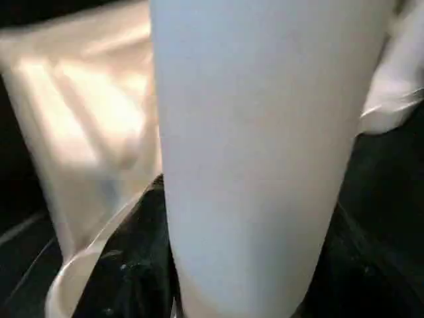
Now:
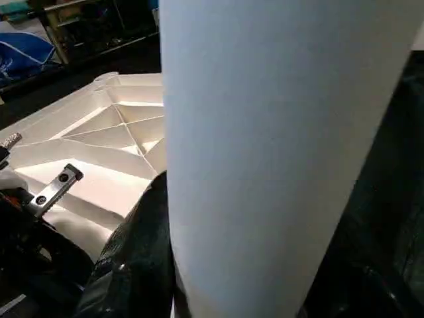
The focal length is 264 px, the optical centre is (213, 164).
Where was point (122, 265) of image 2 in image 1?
on the gripper
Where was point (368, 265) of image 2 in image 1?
on the gripper
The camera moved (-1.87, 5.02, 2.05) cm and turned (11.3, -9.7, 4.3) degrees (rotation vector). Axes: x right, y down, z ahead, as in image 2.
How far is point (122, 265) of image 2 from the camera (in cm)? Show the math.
Match in image 1: it moves with the camera, so can't triangulate
Estimated depth ≈ 5.9 cm
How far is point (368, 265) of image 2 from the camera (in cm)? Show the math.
Match in image 1: it moves with the camera, so can't triangulate
Estimated depth ≈ 6.1 cm
